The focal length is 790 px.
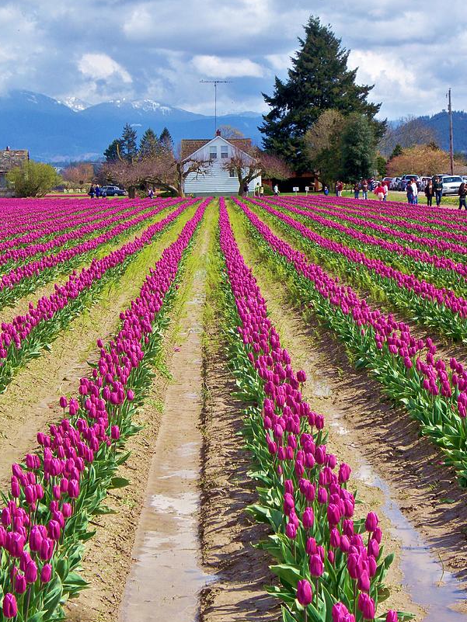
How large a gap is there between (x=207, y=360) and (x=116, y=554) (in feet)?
18.1

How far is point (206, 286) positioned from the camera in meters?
16.7

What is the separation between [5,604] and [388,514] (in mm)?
3197

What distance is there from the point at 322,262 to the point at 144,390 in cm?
1218

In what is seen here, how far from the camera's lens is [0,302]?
13.4m

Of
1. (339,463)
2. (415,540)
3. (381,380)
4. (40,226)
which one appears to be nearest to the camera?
(415,540)

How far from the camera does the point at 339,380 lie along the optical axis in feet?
31.4

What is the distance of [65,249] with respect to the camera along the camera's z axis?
71.1 ft

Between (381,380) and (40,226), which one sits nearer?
(381,380)

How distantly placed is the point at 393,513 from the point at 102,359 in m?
3.47

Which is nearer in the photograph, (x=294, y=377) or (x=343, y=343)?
(x=294, y=377)

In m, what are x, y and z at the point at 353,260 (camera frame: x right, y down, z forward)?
(2.74, -1.15, 17.89)

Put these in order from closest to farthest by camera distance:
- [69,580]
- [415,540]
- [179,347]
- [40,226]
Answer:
[69,580]
[415,540]
[179,347]
[40,226]

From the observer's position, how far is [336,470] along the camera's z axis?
6.47m

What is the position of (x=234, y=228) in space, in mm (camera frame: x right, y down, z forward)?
(32, -3387, 32308)

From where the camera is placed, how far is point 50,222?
3420 centimetres

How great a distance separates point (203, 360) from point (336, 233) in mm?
15744

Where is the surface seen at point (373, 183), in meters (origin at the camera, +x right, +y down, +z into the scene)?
(13.66, -12.45, 76.76)

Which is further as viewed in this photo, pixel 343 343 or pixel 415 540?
pixel 343 343

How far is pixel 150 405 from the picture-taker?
8.55 meters

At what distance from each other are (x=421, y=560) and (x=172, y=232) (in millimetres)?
25338

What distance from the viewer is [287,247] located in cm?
1969

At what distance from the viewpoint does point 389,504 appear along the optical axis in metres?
5.98
